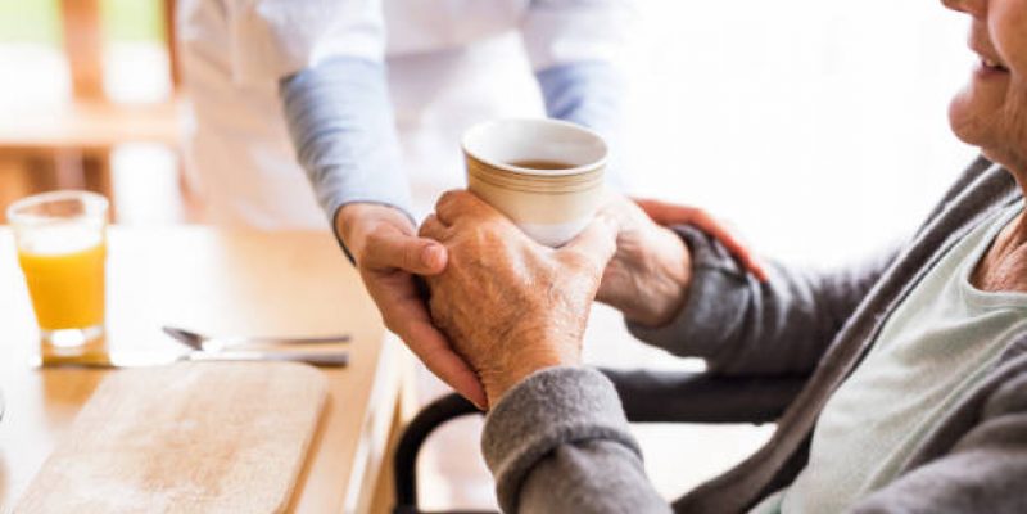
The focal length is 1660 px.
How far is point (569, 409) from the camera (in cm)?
91.8
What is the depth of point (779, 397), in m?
1.157
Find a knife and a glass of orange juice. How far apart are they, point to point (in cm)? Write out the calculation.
Knife: at (200, 357), depth ≈ 109.2 cm
Glass of orange juice: at (63, 262), depth ≈ 110.5 cm
Offset in the image plane ≈ 11.3 cm
Depth offset = 110.5 - 109.2 = 1.3 cm
Straight-line distance = √(offset in the image plane² + depth offset²) = √(11.3² + 1.3²) = 11.4 cm
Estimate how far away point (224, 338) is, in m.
1.131
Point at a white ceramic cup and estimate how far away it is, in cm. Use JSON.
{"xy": [534, 174], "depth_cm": 97.7}
